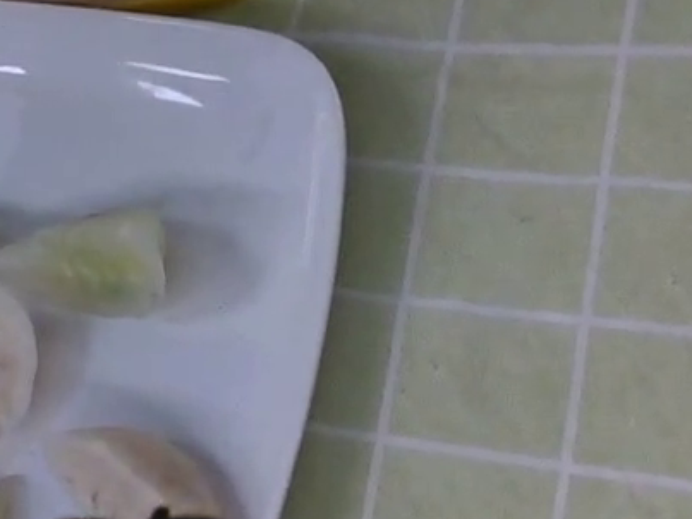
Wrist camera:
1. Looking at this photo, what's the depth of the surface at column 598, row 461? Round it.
41 cm
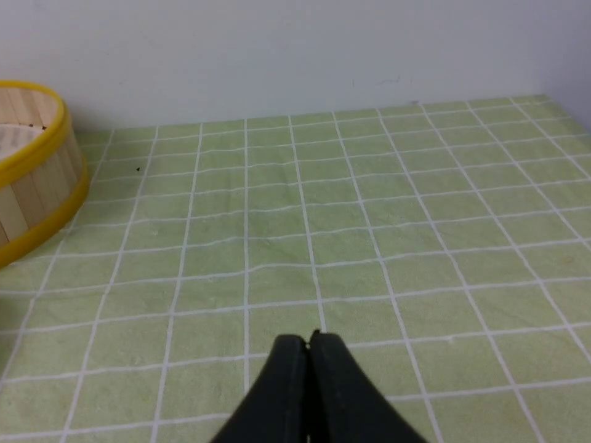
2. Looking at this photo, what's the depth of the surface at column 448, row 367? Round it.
30 cm
